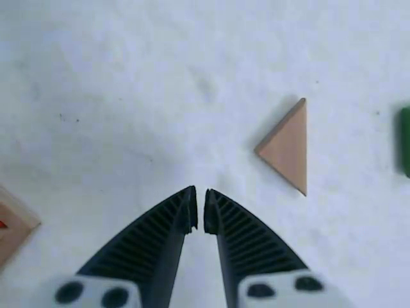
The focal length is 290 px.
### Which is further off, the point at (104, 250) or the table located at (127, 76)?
The table located at (127, 76).

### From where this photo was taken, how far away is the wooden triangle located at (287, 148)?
Looks like 13.9 cm.

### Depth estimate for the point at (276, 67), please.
It's 13.7 cm away.

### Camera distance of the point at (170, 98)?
Around 14.3 cm.

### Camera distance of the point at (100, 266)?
8.5 cm.

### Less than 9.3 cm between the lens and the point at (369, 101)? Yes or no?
no

